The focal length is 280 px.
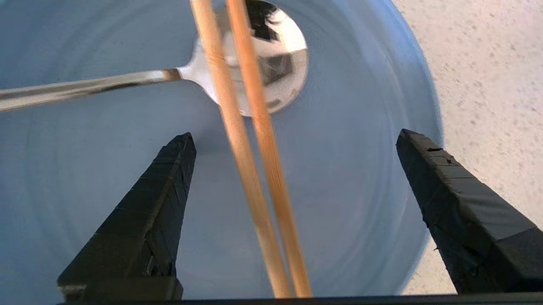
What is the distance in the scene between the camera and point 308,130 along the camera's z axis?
0.462ft

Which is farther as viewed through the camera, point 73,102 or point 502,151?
point 502,151

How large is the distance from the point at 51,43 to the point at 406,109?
0.531 feet

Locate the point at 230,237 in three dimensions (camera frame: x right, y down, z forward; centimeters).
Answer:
(-1.9, 4.0, 13.4)

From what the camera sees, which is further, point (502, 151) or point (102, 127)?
point (502, 151)

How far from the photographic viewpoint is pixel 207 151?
0.13 m

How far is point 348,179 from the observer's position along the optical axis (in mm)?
145

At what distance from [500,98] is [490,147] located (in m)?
0.03

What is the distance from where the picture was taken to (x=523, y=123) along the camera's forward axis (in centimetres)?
18.6

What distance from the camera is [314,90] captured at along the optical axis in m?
0.14

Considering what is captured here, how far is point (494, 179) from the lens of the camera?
181 mm

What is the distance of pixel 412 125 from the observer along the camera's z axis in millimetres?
141

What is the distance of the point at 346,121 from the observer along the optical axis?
0.14m

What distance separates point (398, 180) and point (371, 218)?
0.03m

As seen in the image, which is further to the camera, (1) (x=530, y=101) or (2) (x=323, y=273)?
(1) (x=530, y=101)

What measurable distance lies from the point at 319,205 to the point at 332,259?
0.03 m

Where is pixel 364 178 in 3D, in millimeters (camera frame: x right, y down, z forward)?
(51, 12, 146)
